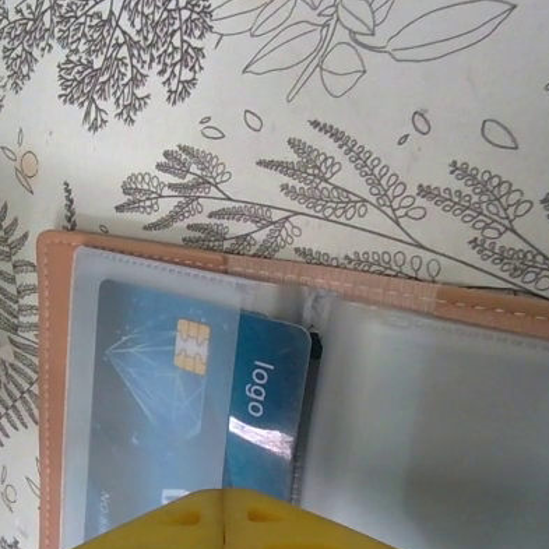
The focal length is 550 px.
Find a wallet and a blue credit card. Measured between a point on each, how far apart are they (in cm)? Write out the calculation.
Wallet: at (481, 435), depth ≈ 9.8 cm
Blue credit card: at (273, 348), depth ≈ 10.9 cm
Difference in the image plane ≈ 4.0 cm
Depth difference = 10.9 - 9.8 = 1.1 cm
Straight-line distance = √(difference in the image plane² + depth difference²) = √(4.0² + 1.1²) = 4.1 cm
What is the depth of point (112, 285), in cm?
13.3
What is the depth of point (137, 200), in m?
0.135
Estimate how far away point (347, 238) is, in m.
0.108
